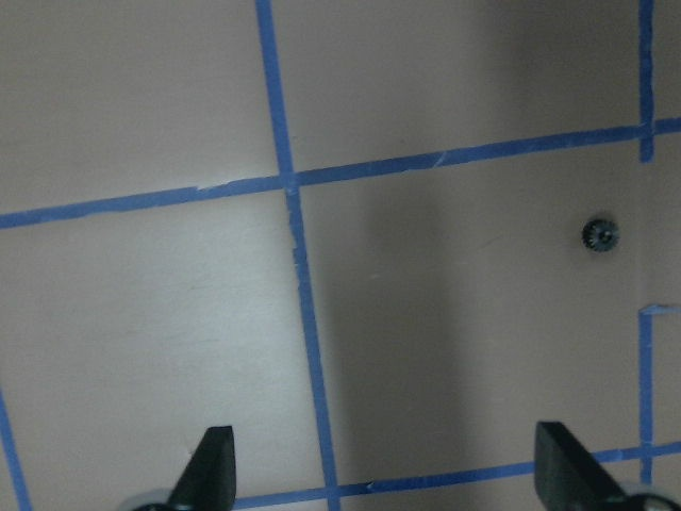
[INFO] three-part end effector move to the gear at pixel (599,233): Right by 6.4 inches / up by 2.1 inches / forward by 7.4 inches
